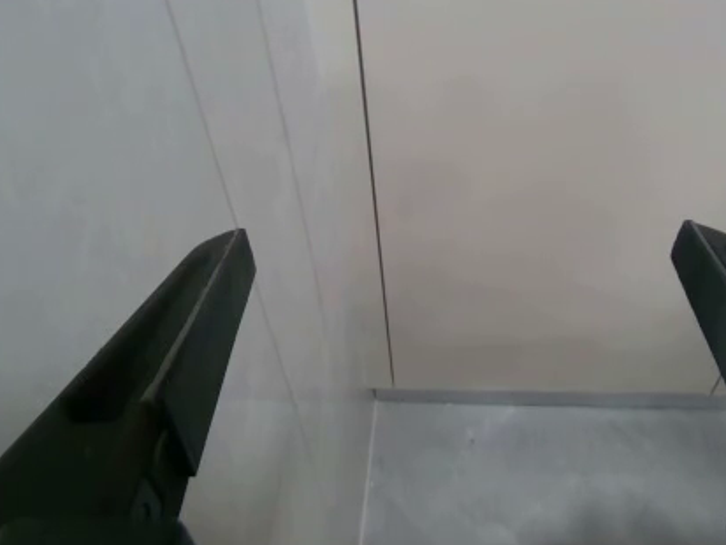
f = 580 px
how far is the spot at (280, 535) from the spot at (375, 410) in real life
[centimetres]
Around 44.5 cm, point to point.

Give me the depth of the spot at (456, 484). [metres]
Looks like 0.733 m.

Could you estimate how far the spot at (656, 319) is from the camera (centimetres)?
Its depth is about 58.9 cm.

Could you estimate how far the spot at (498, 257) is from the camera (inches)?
The camera is 21.3 in from the spot at (498, 257).

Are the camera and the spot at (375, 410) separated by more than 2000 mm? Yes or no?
no

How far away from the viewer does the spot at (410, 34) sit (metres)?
0.399 m.

